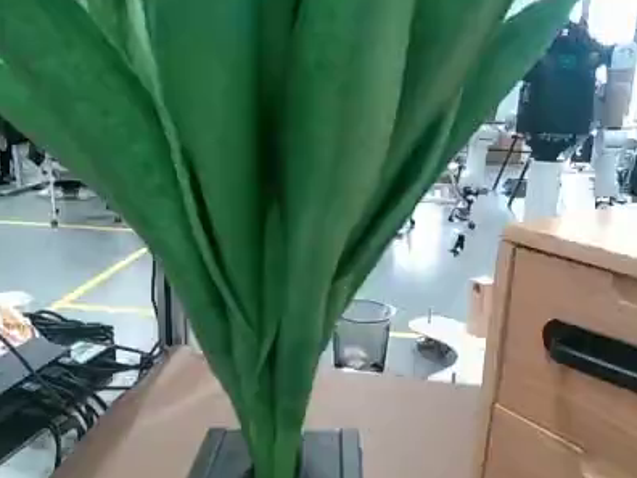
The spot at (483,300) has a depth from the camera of 266 cm.
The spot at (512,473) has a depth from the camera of 55 cm.
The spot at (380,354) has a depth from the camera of 252 cm.
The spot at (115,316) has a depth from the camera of 315 cm.
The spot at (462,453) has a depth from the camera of 75 cm.
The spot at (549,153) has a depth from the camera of 237 cm.
